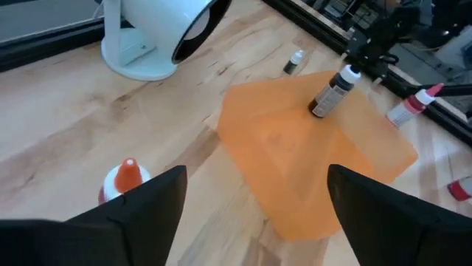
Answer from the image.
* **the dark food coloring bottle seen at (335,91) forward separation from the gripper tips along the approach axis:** 28.2 cm
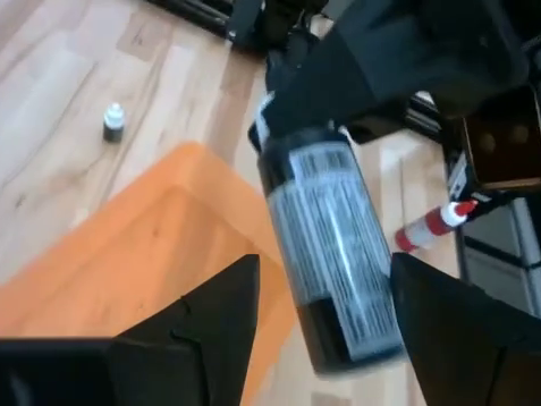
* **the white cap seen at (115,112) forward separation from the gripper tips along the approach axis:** 27.5 cm
